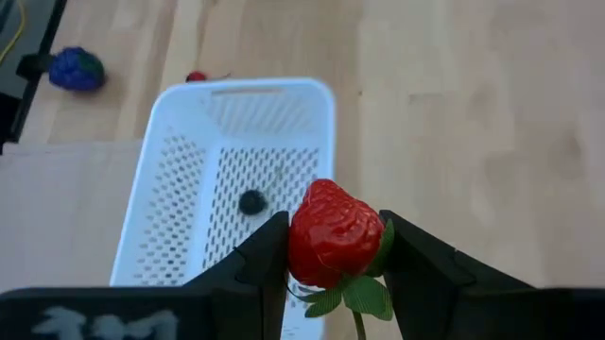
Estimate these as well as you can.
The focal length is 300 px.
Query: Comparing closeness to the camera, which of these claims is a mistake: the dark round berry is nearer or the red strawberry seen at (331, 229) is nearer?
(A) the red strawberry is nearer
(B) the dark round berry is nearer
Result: (B)
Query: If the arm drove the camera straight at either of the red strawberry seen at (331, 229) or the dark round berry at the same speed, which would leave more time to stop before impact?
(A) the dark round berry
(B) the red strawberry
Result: (A)
